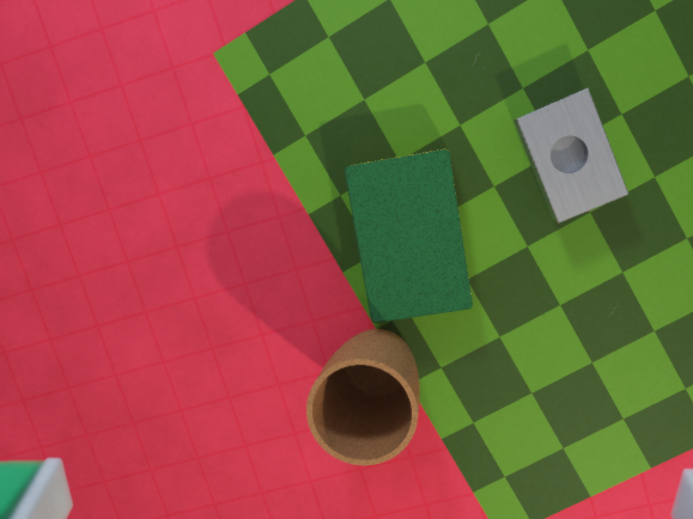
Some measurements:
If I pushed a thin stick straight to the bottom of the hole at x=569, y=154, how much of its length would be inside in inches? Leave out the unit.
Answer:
0.5
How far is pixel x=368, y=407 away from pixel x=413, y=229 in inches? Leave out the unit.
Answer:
4.7
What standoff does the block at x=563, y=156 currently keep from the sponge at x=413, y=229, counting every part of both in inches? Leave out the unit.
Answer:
1.7
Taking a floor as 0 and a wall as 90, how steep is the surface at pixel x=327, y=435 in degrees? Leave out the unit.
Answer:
88
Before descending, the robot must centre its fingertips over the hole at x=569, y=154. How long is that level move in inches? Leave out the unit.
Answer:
3.4
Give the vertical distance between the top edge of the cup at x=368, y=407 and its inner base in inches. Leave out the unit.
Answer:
3.4
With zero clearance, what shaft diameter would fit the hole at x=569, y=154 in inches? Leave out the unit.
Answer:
0.9
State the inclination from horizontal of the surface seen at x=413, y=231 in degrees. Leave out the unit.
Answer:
0
